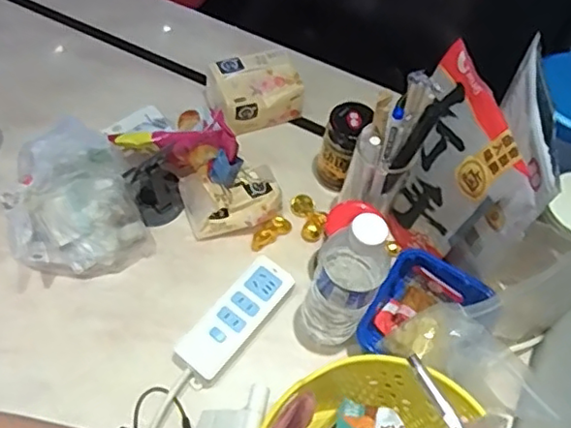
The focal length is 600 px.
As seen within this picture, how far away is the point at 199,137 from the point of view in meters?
0.750

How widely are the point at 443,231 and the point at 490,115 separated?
0.150m

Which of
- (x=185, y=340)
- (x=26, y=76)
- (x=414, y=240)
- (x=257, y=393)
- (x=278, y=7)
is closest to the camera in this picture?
(x=257, y=393)

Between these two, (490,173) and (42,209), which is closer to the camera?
(490,173)

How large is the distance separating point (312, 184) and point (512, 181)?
1.004 ft

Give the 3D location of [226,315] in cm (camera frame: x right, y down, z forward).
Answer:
(-6.9, 11.6, 69.5)

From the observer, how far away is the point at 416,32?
1.211 m

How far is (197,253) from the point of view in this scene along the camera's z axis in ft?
2.544

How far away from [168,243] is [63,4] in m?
0.506

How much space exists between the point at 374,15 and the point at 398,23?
51mm

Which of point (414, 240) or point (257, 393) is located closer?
point (257, 393)

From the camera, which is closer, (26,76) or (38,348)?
(38,348)

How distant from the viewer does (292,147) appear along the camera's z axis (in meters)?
0.876

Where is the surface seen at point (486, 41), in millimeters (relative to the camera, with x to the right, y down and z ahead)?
(617, -535, 1874)

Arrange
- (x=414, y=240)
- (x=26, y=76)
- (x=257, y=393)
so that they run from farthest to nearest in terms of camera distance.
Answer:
(x=26, y=76) > (x=414, y=240) > (x=257, y=393)

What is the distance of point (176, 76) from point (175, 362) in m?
0.462

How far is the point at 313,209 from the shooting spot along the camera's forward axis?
2.698ft

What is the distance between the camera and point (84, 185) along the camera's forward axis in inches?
29.58

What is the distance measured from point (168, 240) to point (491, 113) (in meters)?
0.421

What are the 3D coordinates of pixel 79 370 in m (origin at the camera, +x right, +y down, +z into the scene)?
(-0.240, 0.182, 0.694)

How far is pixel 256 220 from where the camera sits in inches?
30.68

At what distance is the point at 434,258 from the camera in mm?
747

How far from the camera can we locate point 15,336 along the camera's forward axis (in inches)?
27.49
